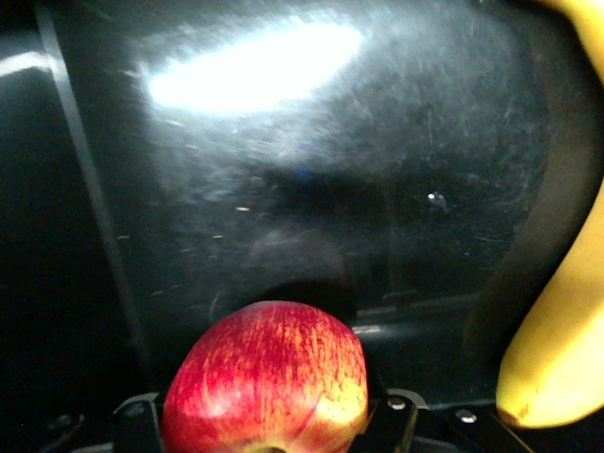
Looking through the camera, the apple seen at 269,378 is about 10.3 cm away.
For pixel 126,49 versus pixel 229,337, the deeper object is pixel 126,49.
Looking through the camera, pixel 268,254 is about 16.8 cm away.
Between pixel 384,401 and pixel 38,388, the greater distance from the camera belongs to pixel 38,388.
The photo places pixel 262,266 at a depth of 16.9 cm.
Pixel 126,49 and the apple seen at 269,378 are 13.5 cm apart.
